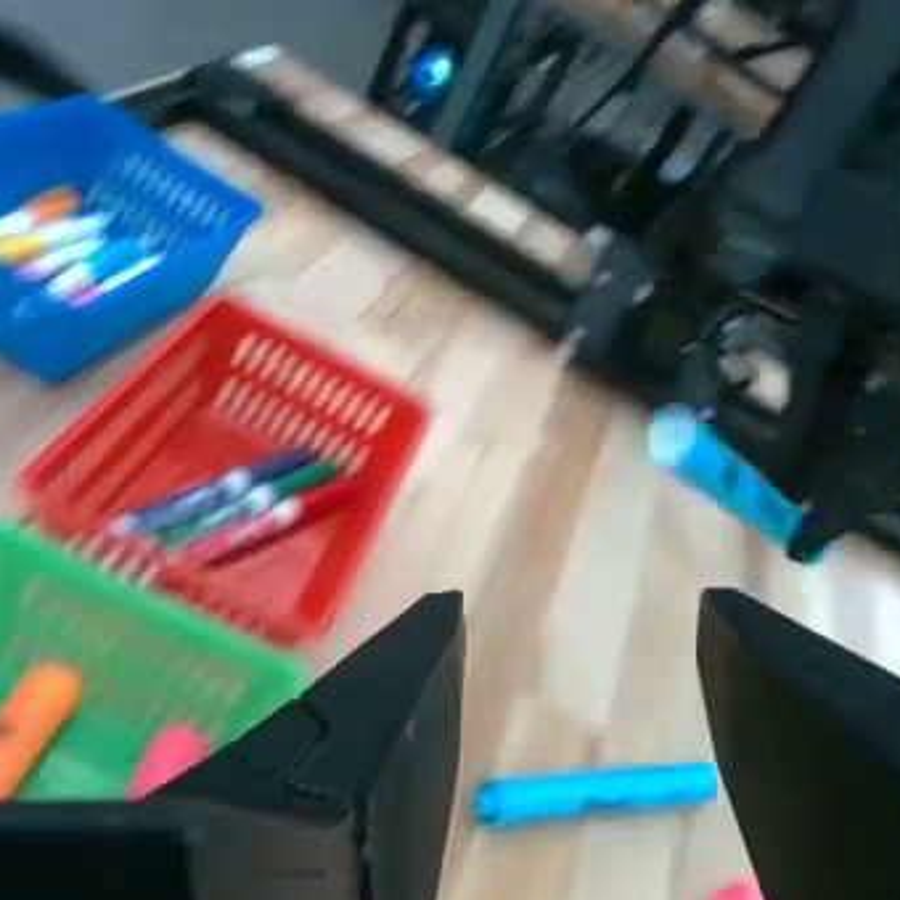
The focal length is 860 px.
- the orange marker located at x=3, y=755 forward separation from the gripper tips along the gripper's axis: 0.11 metres
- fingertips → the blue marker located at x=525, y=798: 0.25 metres
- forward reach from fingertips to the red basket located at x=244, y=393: 0.30 metres
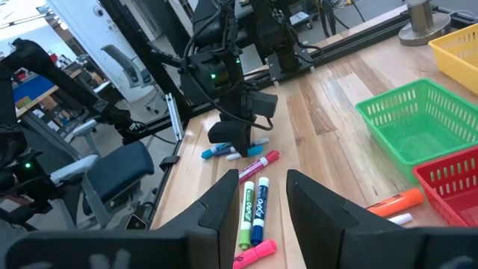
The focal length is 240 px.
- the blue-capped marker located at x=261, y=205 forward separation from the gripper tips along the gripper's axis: 0.23 metres
